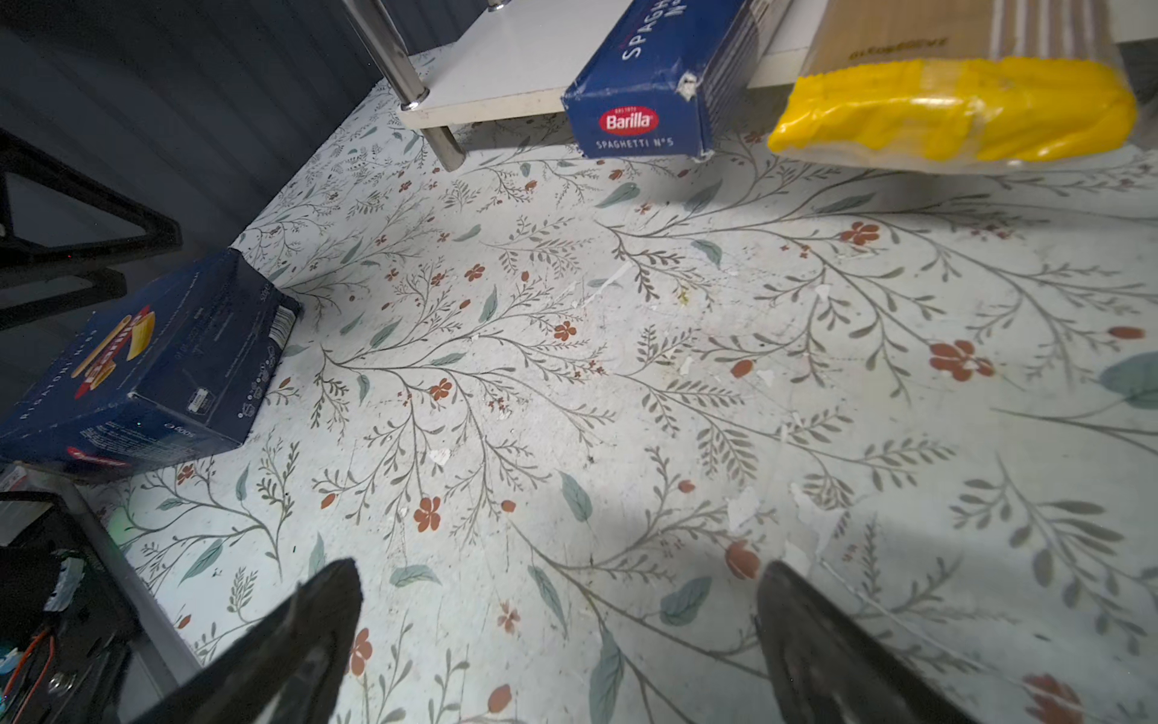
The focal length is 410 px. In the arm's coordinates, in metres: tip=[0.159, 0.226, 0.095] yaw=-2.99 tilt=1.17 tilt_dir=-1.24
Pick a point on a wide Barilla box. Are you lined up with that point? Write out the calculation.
Wide Barilla box: pixel (146, 398)
Going straight down, the gripper lands at: (637, 626)
Error right in the picture ~ -0.288 m
Error up in the picture ~ 0.123 m
Picture right, in the arm's axes = (cos(yaw), sin(yaw)) = (cos(-2.99), sin(-2.99)) = (-0.989, -0.151)
Picture up, in the arm's axes = (-sin(yaw), cos(yaw)) = (0.151, -0.989)
Move = error right * picture right + error up * picture up = -0.288 * (-0.989, -0.151) + 0.123 * (0.151, -0.989) = (0.303, -0.078) m
Goal = tip + move = (0.159, 0.226) + (0.303, -0.078) = (0.462, 0.148) m
Distance to move = sqrt(0.303**2 + (-0.078)**2) = 0.313 m
Lined up (within 0.02 m)? 0.313 >= 0.02, so no
